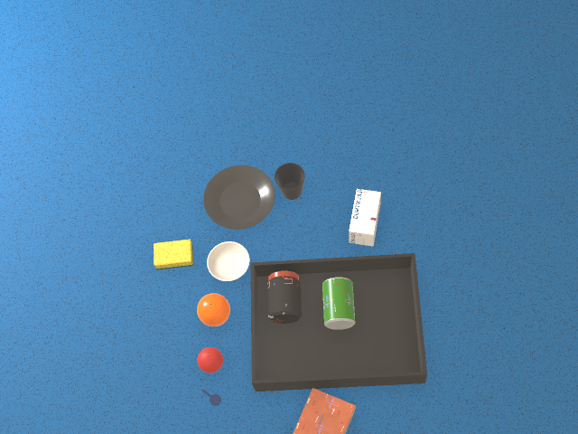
Prompt: How far away does the plate located at <238, 197> sit from the point where this was shot? Measure in cm. Answer in a sentence.
Response: From the lens, the plate located at <238, 197> is about 227 cm away.

Prompt: What's the z-distance of the jar located at <284, 297> from the camera? Measure in cm. Answer in a sentence.
Response: The depth of the jar located at <284, 297> is 205 cm.

Prompt: The can located at <338, 303> is how far from the camera? Measure in cm. Answer in a sentence.
Response: The can located at <338, 303> is at a depth of 204 cm.

Prompt: How far is the can located at <338, 303> to the spot at <482, 192>? Measure in cm. Answer in a sentence.
Response: Between the can located at <338, 303> and the spot at <482, 192>, the distance is 50 cm.

Prompt: What depth does the camera see the cup located at <290, 180> at? Measure in cm. Answer in a sentence.
Response: The z-distance from the camera to the cup located at <290, 180> is 227 cm.

